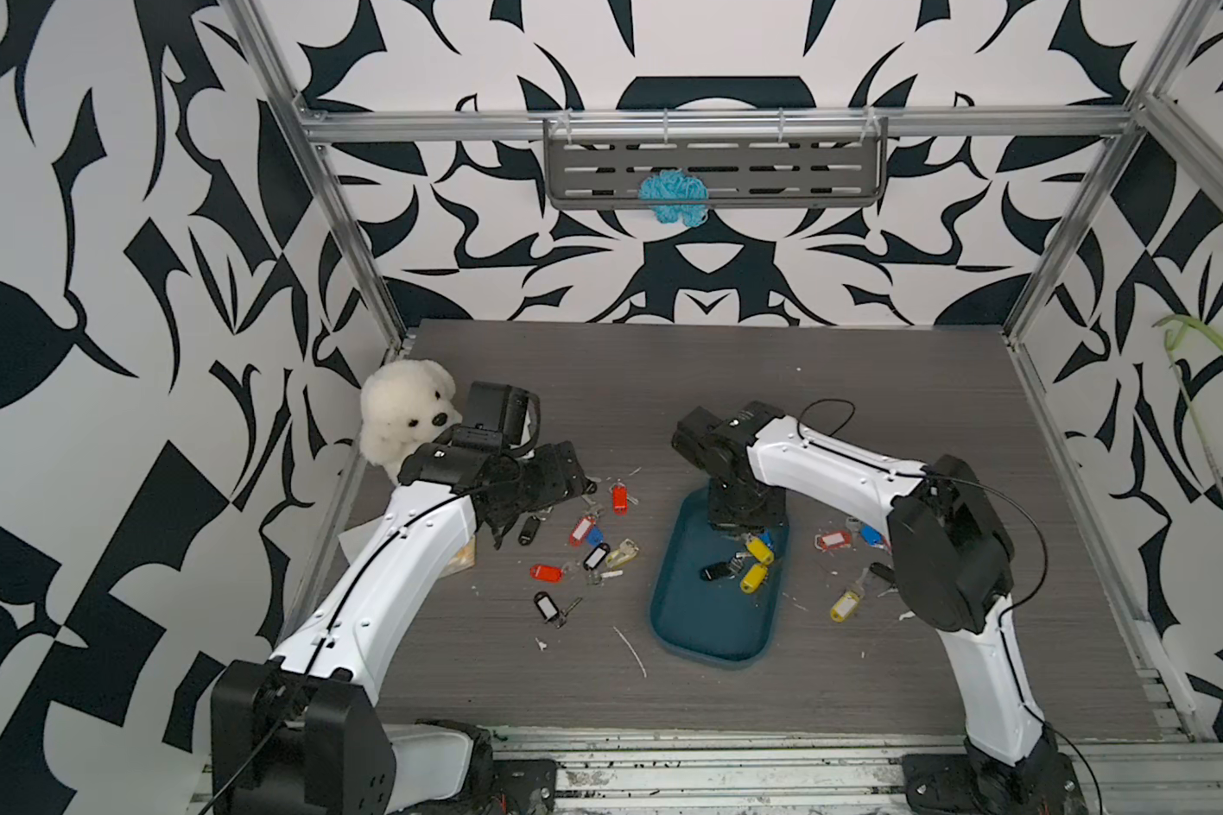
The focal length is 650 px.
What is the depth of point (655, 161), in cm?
95.7
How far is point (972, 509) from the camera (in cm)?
56.4
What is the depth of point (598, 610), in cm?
89.4
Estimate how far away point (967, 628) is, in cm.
55.6
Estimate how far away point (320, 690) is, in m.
0.41
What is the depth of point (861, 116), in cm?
94.1
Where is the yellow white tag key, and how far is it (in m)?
(846, 604), 0.897 m
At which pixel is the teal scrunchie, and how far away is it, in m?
(666, 185), 0.923 m
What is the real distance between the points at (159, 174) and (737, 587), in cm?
84.1
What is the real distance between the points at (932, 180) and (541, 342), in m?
0.72
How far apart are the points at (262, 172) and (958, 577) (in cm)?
98.0
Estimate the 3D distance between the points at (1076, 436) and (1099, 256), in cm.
29.7
